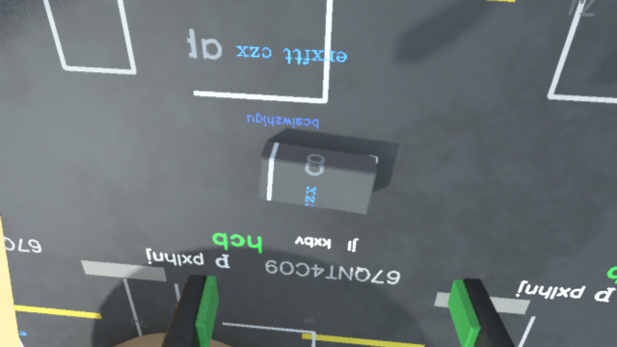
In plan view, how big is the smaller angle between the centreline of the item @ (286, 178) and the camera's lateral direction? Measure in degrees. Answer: 6 deg
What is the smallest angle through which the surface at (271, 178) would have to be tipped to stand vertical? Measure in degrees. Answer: 90 deg
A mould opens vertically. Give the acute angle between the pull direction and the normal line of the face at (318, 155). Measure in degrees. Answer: 90 deg
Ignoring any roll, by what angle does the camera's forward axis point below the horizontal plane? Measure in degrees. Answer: 57 deg
